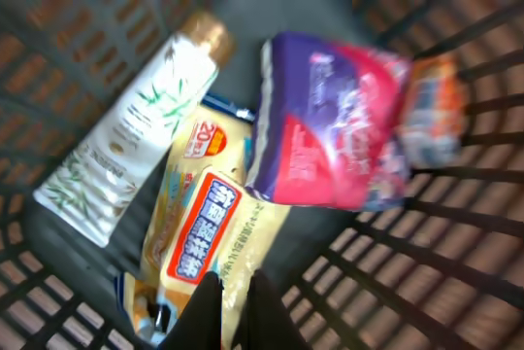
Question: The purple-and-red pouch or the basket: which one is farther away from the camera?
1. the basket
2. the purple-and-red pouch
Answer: 2. the purple-and-red pouch

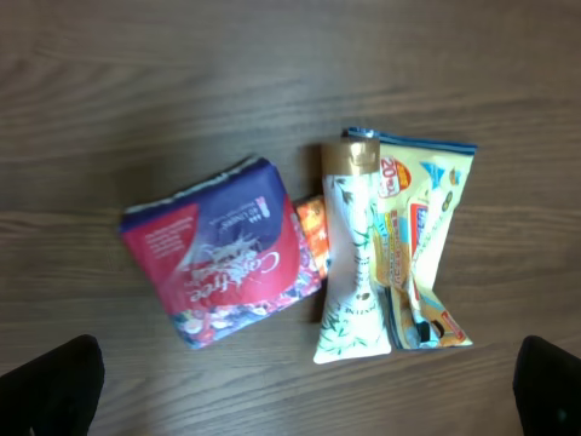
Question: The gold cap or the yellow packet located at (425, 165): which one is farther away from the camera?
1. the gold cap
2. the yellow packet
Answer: 2. the yellow packet

